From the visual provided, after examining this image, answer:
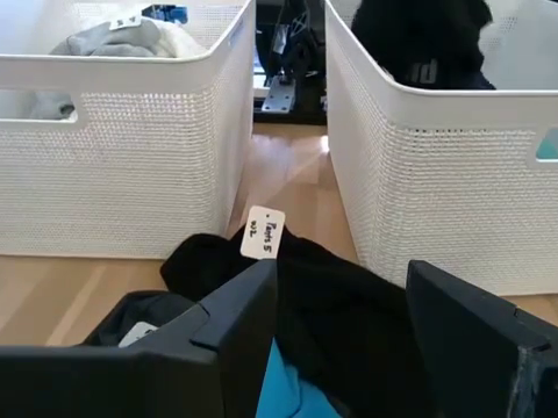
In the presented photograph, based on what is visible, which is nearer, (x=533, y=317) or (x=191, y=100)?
(x=533, y=317)

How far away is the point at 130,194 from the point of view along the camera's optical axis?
0.351 m

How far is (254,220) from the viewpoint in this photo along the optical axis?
1.195 feet

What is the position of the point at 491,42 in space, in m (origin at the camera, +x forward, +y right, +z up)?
(0.521, 0.303, 0.239)

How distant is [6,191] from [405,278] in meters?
0.373

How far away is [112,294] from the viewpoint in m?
0.377

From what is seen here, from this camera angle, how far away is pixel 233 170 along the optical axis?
0.454 meters

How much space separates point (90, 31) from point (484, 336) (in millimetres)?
522

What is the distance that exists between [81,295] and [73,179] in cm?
11.7

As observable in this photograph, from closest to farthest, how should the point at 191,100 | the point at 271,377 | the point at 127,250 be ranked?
1. the point at 271,377
2. the point at 191,100
3. the point at 127,250

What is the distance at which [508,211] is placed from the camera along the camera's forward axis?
0.925 ft

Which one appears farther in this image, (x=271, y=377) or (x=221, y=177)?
(x=221, y=177)

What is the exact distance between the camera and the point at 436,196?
0.891 feet

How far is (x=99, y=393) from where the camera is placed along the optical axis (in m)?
0.036

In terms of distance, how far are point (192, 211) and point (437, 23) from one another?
293 mm

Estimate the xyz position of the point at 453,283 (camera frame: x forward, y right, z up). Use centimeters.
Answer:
(8.4, 4.0, -1.7)

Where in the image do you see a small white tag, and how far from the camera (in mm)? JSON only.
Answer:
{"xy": [262, 233], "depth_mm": 363}

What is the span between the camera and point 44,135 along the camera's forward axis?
1.024ft
